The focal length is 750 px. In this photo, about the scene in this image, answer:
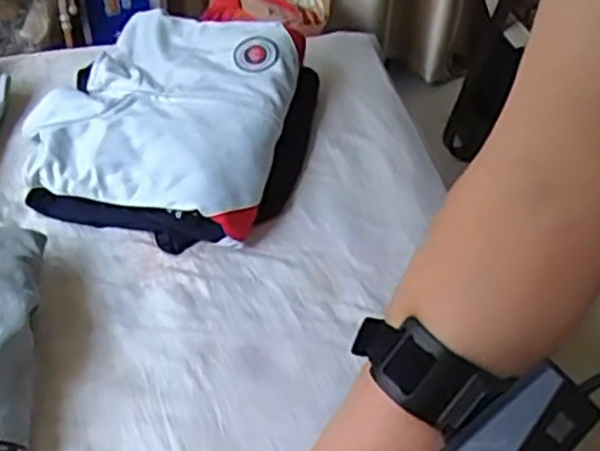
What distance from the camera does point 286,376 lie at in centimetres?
70.4

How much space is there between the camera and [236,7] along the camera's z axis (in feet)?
4.465

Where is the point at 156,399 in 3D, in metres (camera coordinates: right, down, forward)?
(-0.131, 0.159, 0.674)

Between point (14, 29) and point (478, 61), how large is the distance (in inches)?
35.36

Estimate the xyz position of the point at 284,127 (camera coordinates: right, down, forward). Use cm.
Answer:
(-1.9, -11.3, 86.4)

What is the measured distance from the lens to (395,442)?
36.1 centimetres

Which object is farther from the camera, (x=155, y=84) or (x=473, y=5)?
(x=473, y=5)

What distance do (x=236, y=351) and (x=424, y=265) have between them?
0.380 meters

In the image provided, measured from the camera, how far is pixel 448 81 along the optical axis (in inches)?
71.16

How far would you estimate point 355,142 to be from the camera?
37.28 inches

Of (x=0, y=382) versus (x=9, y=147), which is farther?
(x=9, y=147)

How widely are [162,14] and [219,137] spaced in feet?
0.764

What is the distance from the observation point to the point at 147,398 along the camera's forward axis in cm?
67.5

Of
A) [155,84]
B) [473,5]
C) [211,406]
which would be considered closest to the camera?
[211,406]

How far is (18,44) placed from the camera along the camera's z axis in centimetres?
140.8

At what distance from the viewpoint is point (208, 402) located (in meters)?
0.678

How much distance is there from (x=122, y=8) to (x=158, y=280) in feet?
2.715

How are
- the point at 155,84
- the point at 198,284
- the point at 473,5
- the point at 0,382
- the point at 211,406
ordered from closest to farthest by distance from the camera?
the point at 0,382, the point at 211,406, the point at 198,284, the point at 155,84, the point at 473,5

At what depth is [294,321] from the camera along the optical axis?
0.746m

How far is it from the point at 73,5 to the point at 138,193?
0.735 m

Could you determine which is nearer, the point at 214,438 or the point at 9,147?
the point at 214,438

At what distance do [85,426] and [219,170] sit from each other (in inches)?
11.37

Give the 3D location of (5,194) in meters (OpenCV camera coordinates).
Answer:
(-0.346, -0.036, 0.843)
